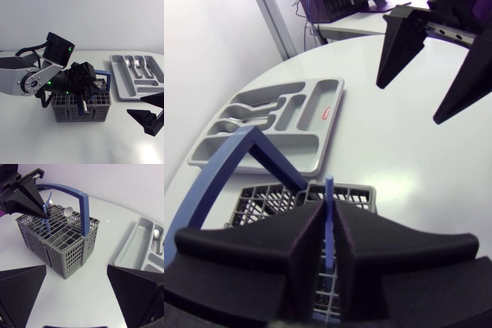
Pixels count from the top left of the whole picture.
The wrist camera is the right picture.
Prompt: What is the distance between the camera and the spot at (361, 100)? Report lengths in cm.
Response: That's 45.0 cm.

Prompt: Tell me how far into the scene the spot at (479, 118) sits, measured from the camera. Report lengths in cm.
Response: It's 31.2 cm away.

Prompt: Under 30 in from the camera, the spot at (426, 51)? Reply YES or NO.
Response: YES.

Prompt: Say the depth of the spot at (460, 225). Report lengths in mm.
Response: Roughly 227 mm.

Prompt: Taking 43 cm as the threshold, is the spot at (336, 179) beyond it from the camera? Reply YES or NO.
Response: NO.

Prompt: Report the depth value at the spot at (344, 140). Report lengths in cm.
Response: The camera is 38.7 cm from the spot at (344, 140).

